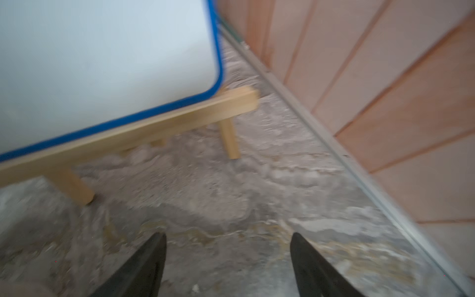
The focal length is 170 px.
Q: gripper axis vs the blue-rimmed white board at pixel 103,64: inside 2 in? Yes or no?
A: No
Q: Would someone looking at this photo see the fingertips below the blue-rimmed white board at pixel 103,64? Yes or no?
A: Yes
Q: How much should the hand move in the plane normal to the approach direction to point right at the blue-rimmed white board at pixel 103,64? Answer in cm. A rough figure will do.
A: 8 cm to the left, 8 cm up
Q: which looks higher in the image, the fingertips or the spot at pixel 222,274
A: The fingertips
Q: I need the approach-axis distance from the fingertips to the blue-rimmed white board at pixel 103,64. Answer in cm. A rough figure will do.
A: 6 cm
